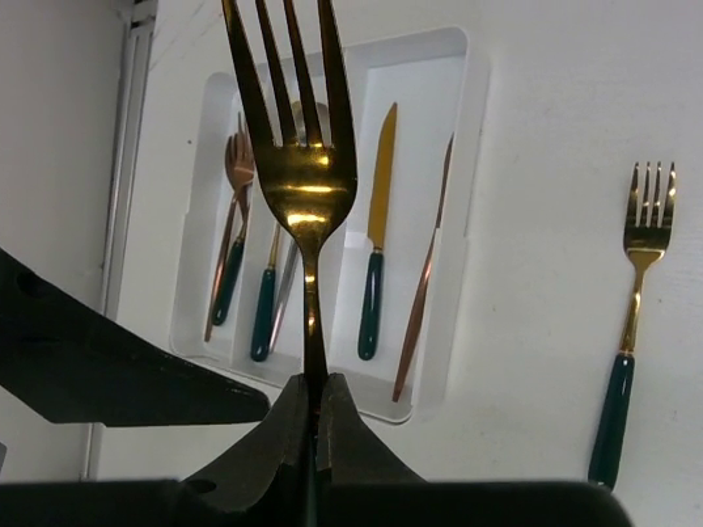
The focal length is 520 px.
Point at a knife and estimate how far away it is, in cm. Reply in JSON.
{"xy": [372, 300], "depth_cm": 39.2}
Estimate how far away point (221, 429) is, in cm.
50.5
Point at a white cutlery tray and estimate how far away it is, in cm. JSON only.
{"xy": [431, 72], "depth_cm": 37.8}
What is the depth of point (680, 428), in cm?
28.5
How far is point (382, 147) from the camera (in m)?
0.398
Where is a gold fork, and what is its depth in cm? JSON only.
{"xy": [308, 180], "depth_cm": 12.5}
